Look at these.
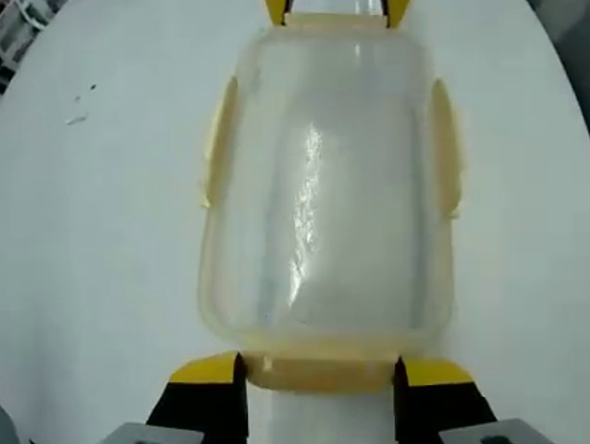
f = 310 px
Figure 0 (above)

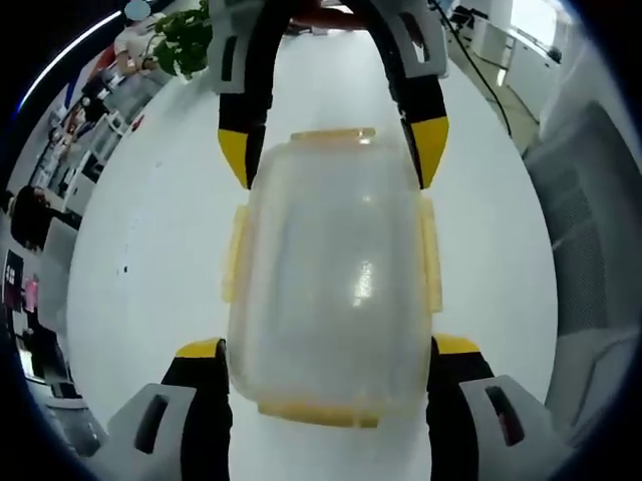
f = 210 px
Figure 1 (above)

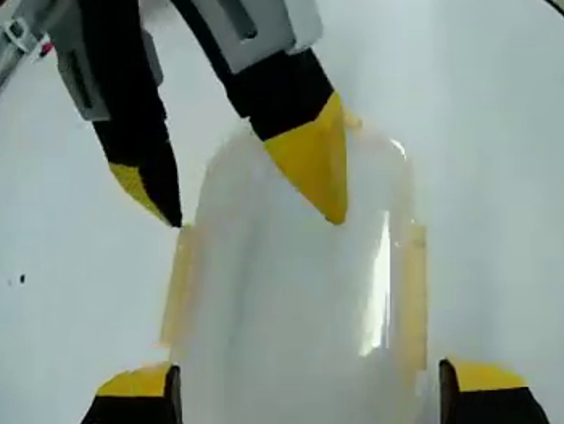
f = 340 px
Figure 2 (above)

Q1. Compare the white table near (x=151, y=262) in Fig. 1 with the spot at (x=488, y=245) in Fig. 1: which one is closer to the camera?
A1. spot at (x=488, y=245) in Fig. 1

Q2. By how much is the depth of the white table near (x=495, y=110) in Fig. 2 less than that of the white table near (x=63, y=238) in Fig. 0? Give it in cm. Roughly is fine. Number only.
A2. 5

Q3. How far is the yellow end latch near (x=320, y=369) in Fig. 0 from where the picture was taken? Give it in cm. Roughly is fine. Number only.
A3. 11

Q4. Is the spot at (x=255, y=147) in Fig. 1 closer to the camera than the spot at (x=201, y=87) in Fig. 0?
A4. Yep

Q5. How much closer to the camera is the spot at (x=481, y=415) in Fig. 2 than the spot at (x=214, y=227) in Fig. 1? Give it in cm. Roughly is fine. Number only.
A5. 15

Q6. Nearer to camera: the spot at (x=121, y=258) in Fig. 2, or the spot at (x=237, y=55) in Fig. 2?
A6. spot at (x=237, y=55) in Fig. 2

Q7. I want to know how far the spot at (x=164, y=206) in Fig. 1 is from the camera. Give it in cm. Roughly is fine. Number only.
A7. 25

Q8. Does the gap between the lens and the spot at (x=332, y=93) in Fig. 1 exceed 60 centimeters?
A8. Nope

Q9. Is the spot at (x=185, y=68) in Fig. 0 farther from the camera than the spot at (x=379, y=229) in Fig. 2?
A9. Yep

